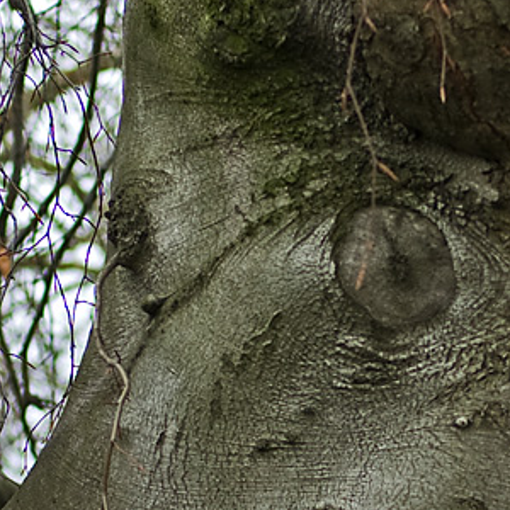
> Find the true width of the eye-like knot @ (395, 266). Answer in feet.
0.3 feet
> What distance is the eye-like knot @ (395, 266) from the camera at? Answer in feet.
5.6 feet
